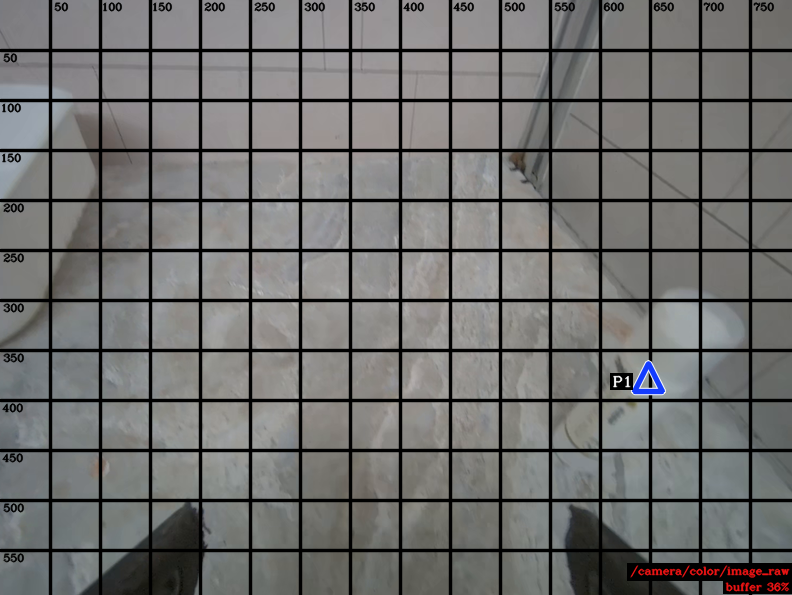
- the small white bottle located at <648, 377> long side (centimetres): 9.7
